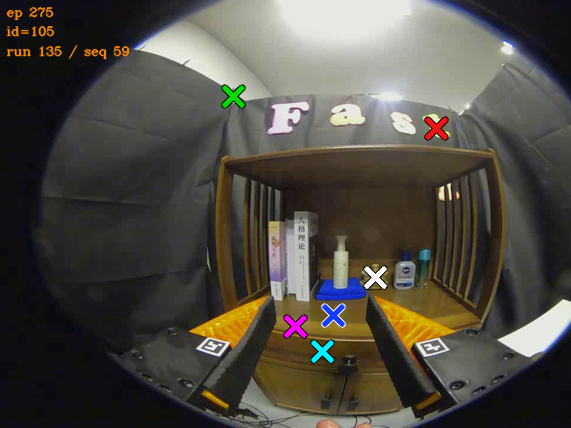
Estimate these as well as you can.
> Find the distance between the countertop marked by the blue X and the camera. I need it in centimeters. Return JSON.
{"answer_cm": 35.9}
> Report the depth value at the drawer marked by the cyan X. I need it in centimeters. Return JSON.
{"answer_cm": 26.8}
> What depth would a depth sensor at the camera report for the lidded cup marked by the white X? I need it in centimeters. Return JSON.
{"answer_cm": 48.7}
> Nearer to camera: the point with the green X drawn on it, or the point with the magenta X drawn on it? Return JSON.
{"answer": "point with the magenta X drawn on it"}
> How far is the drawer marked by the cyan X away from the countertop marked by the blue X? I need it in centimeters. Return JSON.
{"answer_cm": 10.7}
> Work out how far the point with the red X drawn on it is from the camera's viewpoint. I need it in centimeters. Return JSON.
{"answer_cm": 90.0}
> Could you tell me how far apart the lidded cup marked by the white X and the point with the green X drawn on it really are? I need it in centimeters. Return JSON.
{"answer_cm": 170.8}
